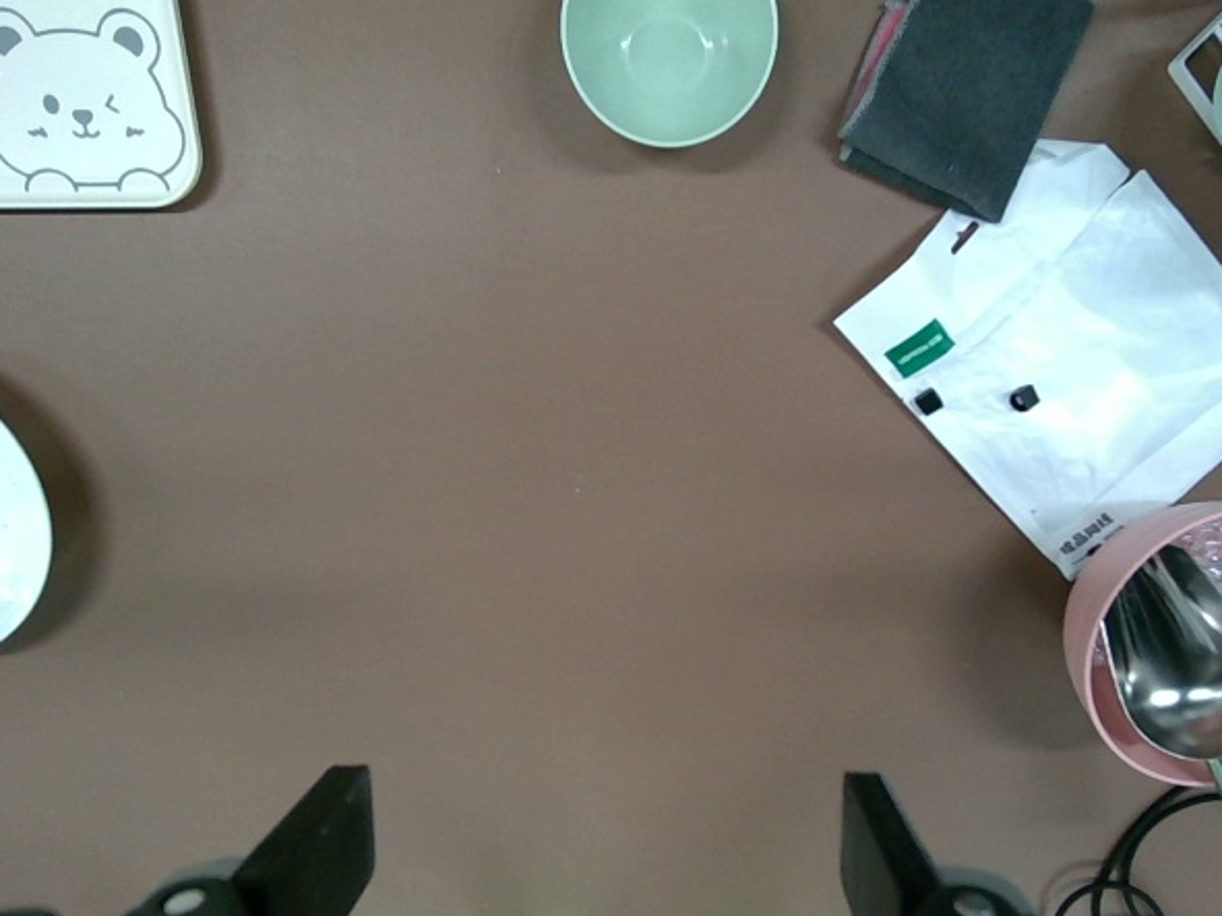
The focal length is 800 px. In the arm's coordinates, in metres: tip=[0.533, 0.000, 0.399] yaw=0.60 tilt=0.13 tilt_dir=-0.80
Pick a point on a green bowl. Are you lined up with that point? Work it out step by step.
Green bowl: pixel (668, 73)
Where the gripper would land: (632, 448)
Error right in the picture ≈ 0.026 m
Error up in the picture ≈ 0.233 m
Picture right, in the arm's axes = (cos(yaw), sin(yaw)) = (cos(0.60), sin(0.60)) = (0.825, 0.565)
Picture up, in the arm's axes = (-sin(yaw), cos(yaw)) = (-0.565, 0.825)
Move = error right × picture right + error up × picture up = 0.026 × (0.825, 0.565) + 0.233 × (-0.565, 0.825) = (-0.110, 0.207) m
Target = tip + move = (0.533, 0.000) + (-0.110, 0.207) = (0.423, 0.207) m
Length of the move = √((-0.110)² + 0.207²) = 0.234 m
Lined up (within 0.02 m)? 0.234 ≥ 0.02, so no
